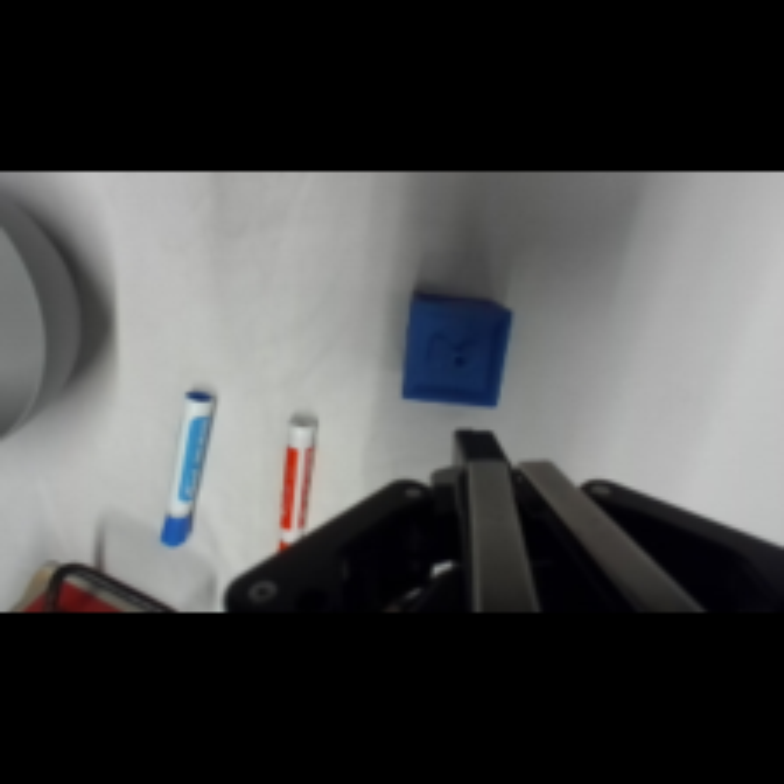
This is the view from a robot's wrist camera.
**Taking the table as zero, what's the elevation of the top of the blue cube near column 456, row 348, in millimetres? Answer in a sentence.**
Measured up from the table, the highest point of the blue cube near column 456, row 348 is at 52 millimetres.

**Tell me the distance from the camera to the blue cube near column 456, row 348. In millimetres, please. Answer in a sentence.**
The distance from the camera to the blue cube near column 456, row 348 is 226 millimetres.

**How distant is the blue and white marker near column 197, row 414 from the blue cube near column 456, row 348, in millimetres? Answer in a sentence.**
The actual distance between the blue cube near column 456, row 348 and the blue and white marker near column 197, row 414 is close to 178 millimetres.

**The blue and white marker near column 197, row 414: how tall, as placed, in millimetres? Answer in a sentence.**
The blue and white marker near column 197, row 414 stands 16 millimetres high.

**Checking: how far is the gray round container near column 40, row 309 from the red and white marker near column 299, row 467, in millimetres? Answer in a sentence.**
distance from the gray round container near column 40, row 309 to the red and white marker near column 299, row 467 is roughly 166 millimetres

